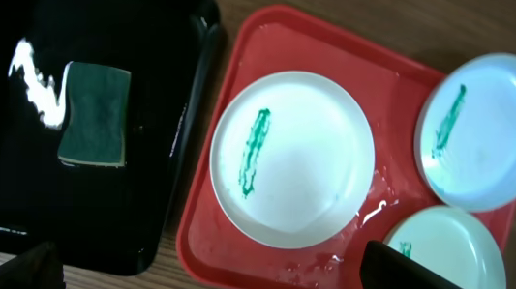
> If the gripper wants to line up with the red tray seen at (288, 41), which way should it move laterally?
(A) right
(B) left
A
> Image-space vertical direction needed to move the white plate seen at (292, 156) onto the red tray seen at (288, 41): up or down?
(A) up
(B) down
A
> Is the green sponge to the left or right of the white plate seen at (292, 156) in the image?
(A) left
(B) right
A
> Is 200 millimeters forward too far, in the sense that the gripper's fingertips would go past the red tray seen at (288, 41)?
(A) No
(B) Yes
A
